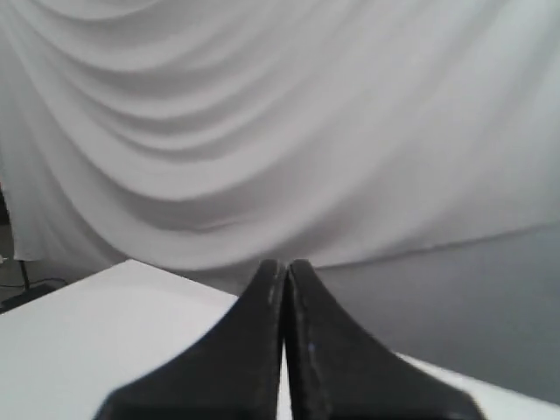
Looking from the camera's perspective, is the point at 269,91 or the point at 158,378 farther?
the point at 269,91

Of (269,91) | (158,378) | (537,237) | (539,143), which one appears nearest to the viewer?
(158,378)

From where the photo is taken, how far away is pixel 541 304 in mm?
965

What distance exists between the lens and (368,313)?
122.9cm

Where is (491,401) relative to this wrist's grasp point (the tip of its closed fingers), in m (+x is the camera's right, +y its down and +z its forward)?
(0.291, 0.256, 0.482)

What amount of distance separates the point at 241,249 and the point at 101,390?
2.026 ft

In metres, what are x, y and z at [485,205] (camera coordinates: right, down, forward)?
(0.451, 0.029, 0.953)

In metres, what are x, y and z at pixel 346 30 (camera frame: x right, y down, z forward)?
(0.156, -0.376, 1.006)

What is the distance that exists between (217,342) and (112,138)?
1332 mm

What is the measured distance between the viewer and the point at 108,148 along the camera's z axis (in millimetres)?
1302

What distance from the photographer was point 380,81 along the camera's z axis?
3.265ft

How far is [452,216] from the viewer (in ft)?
3.275

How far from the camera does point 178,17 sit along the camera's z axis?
3.688 feet

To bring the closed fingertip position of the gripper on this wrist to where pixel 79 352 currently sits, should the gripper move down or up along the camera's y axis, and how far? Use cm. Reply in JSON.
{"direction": "down", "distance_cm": 24.3}

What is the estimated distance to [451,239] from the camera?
1014 millimetres

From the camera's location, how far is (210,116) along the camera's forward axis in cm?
117.2

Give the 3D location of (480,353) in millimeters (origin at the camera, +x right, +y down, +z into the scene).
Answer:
(496, 399, 1073)

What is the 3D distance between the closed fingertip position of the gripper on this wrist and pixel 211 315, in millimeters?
763

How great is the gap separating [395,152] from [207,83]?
52.3 cm

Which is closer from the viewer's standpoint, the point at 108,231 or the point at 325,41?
the point at 325,41

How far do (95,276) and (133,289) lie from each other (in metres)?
0.138

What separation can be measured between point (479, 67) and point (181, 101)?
73.8 centimetres

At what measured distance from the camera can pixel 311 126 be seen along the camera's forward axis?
110.3 centimetres

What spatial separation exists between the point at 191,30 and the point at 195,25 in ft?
0.054

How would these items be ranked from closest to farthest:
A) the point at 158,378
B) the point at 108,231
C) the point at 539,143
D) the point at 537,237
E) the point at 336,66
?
1. the point at 158,378
2. the point at 539,143
3. the point at 537,237
4. the point at 336,66
5. the point at 108,231

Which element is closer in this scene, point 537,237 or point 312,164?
point 537,237

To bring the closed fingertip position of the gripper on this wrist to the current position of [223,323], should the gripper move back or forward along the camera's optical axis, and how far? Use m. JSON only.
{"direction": "back", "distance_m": 0.037}
